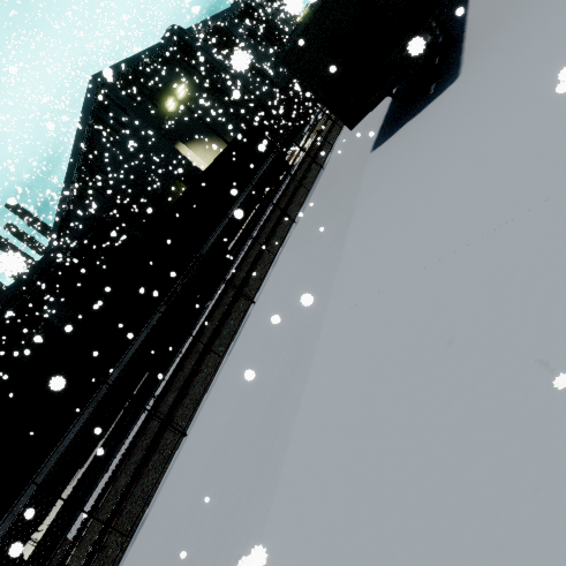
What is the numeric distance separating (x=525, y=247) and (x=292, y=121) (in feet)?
140

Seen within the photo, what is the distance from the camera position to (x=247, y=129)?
76.4 feet

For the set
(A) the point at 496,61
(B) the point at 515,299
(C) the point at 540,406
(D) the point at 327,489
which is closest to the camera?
(C) the point at 540,406

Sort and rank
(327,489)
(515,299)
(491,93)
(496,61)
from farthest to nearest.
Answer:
(496,61) > (491,93) > (327,489) > (515,299)

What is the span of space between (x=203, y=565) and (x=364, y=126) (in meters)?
16.3

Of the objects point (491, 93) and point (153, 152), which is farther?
point (153, 152)

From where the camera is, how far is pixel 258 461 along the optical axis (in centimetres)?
585

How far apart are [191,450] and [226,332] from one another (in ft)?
12.6

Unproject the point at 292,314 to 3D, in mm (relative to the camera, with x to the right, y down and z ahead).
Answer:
(169, 677, 8317)

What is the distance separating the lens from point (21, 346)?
2583cm

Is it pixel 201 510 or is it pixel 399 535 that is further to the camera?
pixel 201 510

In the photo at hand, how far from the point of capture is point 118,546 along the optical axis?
7.02 m

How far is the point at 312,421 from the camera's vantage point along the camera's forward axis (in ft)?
15.1

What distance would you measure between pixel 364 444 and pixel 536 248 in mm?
2473

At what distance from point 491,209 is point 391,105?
386 inches

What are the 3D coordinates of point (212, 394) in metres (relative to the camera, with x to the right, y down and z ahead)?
(-1.69, 2.61, 8.64)

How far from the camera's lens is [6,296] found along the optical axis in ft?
84.8

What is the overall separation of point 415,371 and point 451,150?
450cm

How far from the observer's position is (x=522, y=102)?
5.73 meters

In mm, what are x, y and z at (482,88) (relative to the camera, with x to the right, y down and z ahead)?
(3787, -3757, 7332)

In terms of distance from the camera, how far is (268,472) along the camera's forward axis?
556 centimetres

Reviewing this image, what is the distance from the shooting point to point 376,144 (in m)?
11.0

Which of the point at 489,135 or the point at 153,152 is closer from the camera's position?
the point at 489,135
